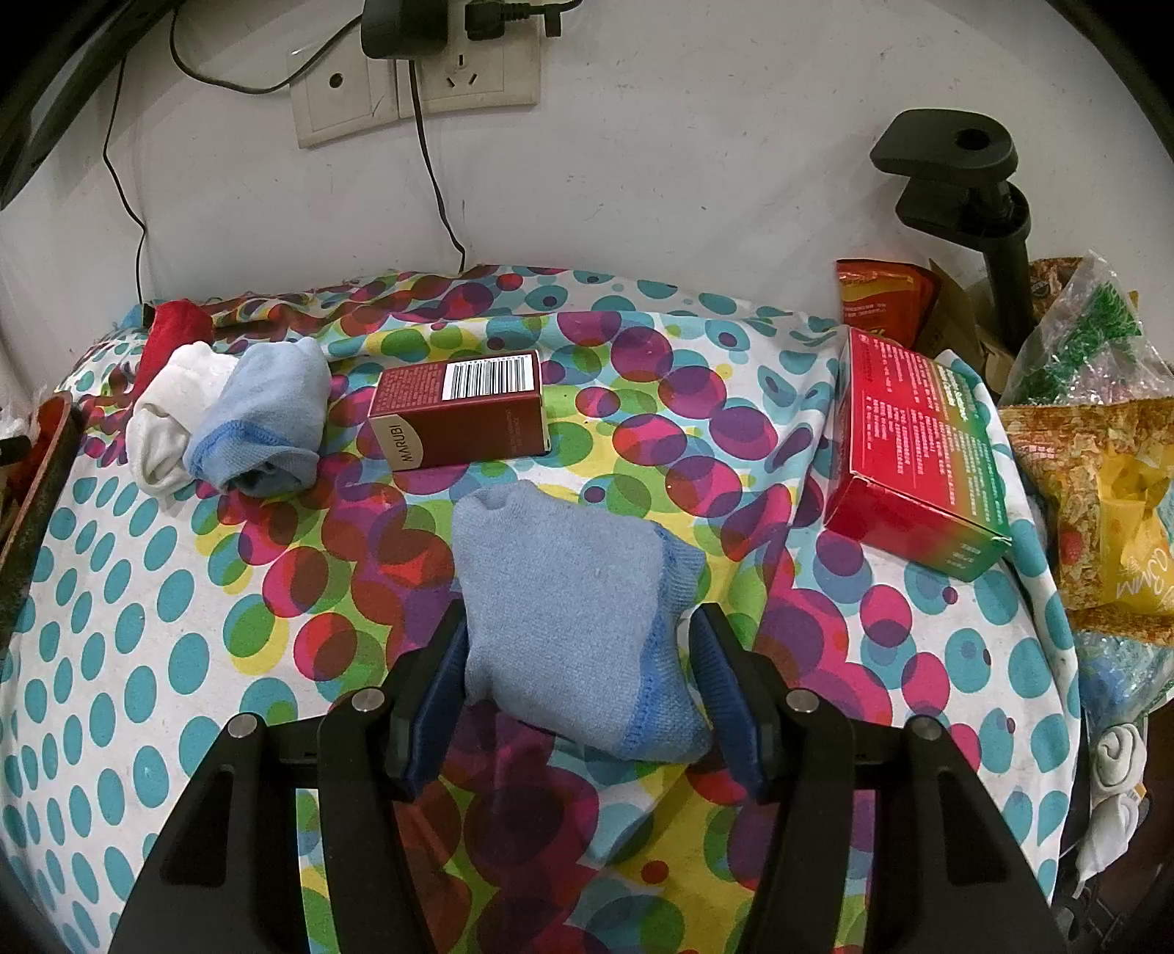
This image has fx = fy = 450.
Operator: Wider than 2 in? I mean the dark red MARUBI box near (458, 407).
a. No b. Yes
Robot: a
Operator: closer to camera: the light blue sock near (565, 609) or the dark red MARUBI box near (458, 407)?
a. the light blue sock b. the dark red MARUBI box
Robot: a
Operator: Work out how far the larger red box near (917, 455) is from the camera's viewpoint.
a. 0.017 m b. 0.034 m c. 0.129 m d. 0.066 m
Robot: c
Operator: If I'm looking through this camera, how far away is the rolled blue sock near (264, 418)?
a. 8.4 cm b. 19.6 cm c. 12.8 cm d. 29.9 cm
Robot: c
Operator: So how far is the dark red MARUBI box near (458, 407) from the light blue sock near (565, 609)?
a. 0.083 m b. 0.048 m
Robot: a
